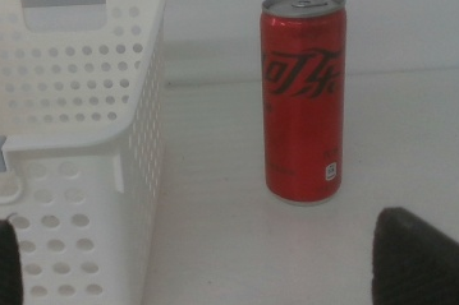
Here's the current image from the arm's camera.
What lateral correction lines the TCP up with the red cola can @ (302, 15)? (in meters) Maybe 0.072m right.
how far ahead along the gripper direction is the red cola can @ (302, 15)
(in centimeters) I'd say 25.2cm.
